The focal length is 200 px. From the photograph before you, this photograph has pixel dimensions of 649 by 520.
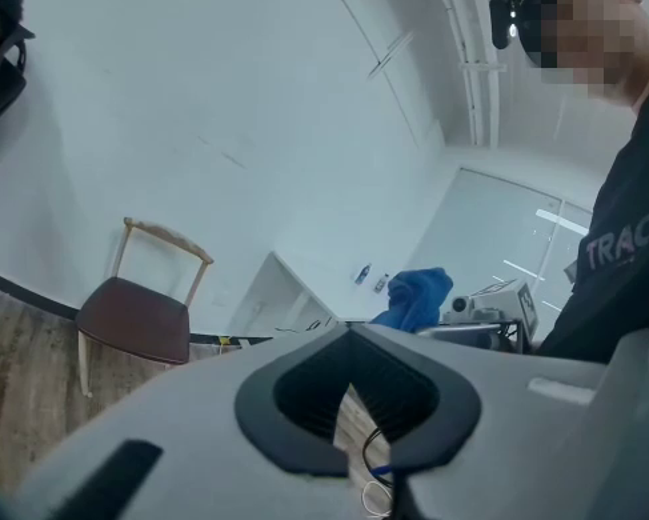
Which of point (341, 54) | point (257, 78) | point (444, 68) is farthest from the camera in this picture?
point (444, 68)

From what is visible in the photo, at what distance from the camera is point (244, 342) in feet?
4.544

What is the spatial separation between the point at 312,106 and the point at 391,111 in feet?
2.300

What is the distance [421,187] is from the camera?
6.221 feet

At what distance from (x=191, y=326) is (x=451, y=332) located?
1.371 metres

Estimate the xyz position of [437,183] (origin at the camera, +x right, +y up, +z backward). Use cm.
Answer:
(122.2, 80.8, -185.6)

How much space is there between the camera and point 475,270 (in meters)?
1.503

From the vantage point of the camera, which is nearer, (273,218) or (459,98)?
(273,218)

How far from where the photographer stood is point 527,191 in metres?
1.289

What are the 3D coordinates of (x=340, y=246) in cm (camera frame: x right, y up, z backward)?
(12.3, 10.7, -153.9)

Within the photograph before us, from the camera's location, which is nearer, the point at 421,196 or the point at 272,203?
the point at 272,203

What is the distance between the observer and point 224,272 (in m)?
1.087

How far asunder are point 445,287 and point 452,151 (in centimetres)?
247.9

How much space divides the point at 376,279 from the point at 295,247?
0.996 meters

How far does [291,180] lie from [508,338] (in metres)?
1.099

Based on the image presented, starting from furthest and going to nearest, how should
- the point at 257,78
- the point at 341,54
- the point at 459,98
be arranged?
the point at 459,98 > the point at 341,54 > the point at 257,78

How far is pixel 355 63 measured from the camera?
84.7cm

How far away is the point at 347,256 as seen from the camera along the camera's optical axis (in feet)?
5.395

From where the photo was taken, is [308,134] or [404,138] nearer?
[308,134]

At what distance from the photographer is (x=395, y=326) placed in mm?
147

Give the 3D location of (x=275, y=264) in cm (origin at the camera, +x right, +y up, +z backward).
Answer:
(-31.3, -3.3, -127.3)

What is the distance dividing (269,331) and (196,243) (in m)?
0.914

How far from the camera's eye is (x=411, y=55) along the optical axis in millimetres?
990
